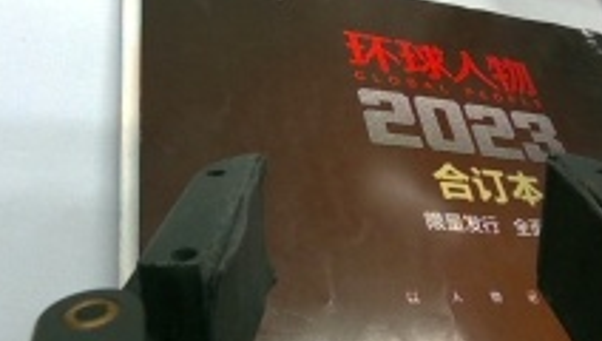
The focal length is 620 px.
Of pixel x=594, y=112 and the brown magazine near x=379, y=242, the shallower in depth is the brown magazine near x=379, y=242.
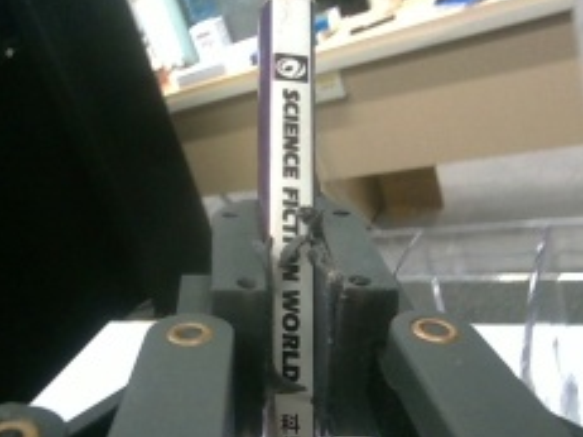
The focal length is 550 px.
Of pixel x=349, y=147 and pixel x=569, y=122, the shallower in depth is pixel x=569, y=122.
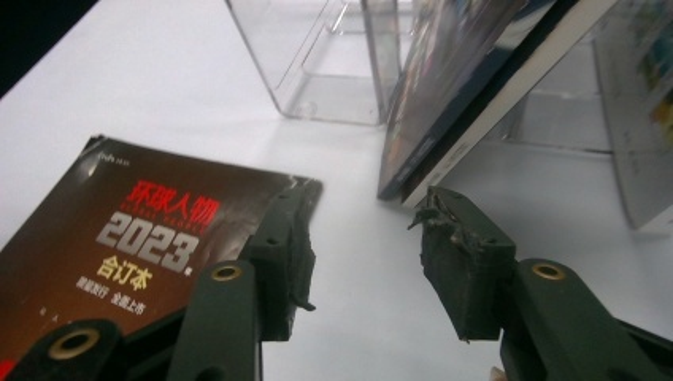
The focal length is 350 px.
Of pixel x=491, y=137 and the leaning books near x=469, y=88, the shallower in depth is the leaning books near x=469, y=88.
